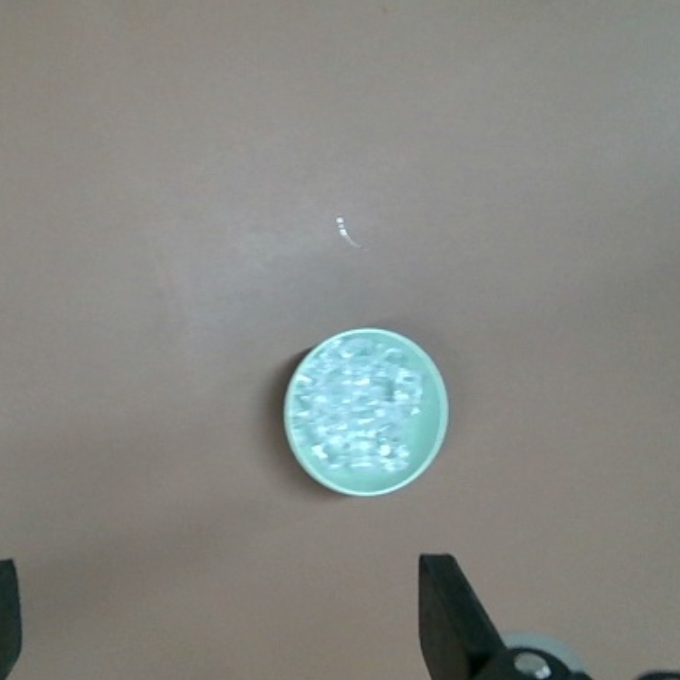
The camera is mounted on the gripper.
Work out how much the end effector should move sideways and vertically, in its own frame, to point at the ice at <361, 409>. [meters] It's 0.095 meters right and 0.060 meters down.
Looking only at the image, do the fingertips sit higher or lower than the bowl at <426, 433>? In the image, the fingertips appear lower than the bowl at <426, 433>.
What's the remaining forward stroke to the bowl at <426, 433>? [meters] 0.393 meters.
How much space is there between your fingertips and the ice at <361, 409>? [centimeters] About 41.4 centimeters straight-line.
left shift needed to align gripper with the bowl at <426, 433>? No.
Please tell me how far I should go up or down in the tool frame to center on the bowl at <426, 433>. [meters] Go 0.080 meters down.
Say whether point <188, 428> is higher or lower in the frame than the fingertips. Point <188, 428> is higher in the frame.
